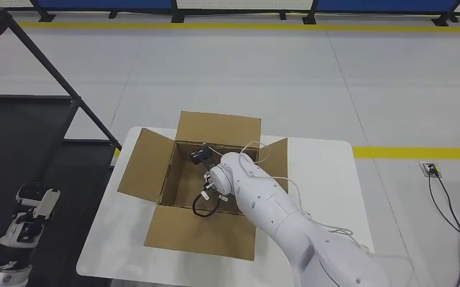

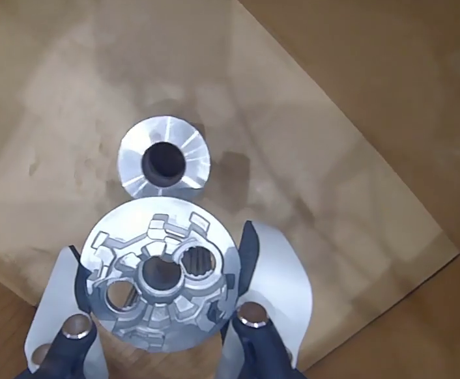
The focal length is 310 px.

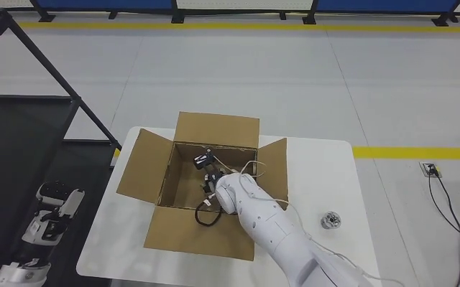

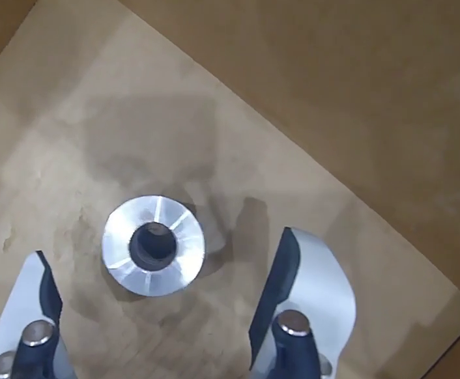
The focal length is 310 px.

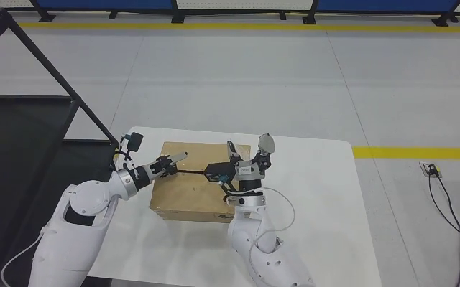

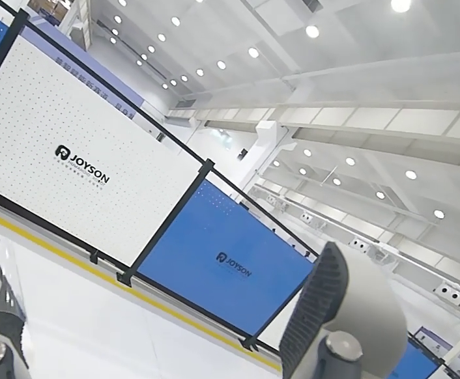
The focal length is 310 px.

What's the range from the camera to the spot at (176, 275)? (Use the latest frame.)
It's about 2.540 m away.

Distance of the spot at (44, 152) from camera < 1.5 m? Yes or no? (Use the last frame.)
No.

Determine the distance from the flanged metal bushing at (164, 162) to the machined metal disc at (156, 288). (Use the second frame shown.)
Just about 0.058 m.

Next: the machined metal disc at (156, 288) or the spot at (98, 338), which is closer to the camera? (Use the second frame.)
The spot at (98, 338), it seems.

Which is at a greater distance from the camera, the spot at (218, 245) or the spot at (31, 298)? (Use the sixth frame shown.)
The spot at (218, 245) is the farther one.

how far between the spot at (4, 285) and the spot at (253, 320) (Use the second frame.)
It's about 0.193 m.

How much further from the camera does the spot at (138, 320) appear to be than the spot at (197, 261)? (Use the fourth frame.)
Something like 0.040 m.

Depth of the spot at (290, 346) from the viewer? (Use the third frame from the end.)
The depth is 0.078 m.

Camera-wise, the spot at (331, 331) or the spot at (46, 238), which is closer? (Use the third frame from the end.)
the spot at (331, 331)

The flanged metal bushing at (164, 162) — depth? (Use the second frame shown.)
Maybe 0.139 m.

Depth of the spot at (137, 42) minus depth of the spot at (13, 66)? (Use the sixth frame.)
Approximately 5.390 m.

